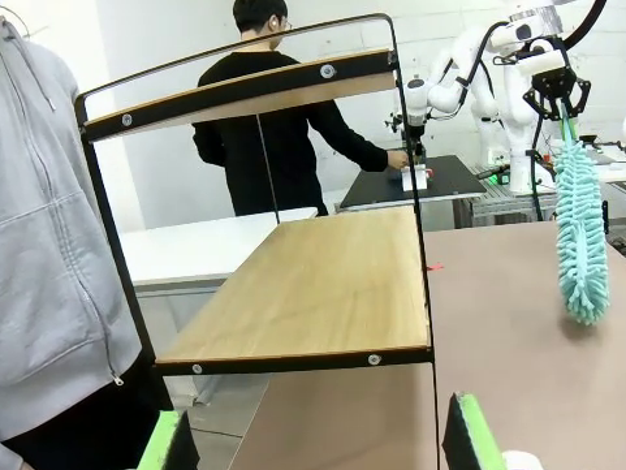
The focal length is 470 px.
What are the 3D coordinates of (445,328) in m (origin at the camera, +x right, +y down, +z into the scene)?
(0.185, 0.127, 0.628)

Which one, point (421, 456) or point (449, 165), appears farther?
point (449, 165)

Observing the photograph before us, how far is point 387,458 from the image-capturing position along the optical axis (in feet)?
1.326

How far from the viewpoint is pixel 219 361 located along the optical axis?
0.315m

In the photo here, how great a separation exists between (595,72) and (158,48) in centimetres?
301.1

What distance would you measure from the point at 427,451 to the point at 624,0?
3.864 m

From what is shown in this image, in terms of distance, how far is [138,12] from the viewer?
2043 mm

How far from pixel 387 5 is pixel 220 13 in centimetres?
124.2

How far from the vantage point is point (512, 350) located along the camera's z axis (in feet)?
1.772

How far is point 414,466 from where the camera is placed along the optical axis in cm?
38.6

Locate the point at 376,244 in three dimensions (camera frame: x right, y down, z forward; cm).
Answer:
(6.9, 0.9, 50.9)

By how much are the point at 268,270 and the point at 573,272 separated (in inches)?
14.76

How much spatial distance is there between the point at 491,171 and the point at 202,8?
2.113 m

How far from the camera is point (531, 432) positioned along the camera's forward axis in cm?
39.5

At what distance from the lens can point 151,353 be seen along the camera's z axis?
0.334 m

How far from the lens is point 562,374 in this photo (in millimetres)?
470

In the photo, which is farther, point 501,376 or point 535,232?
point 535,232

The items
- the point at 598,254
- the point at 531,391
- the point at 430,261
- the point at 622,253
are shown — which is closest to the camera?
the point at 531,391

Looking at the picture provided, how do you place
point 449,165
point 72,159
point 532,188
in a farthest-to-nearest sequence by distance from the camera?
point 449,165, point 532,188, point 72,159

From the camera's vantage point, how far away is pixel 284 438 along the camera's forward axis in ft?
1.511

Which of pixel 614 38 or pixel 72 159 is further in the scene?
pixel 614 38

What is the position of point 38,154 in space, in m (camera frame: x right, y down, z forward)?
(-0.368, -0.116, 0.558)

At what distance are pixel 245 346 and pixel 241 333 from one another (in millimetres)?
24
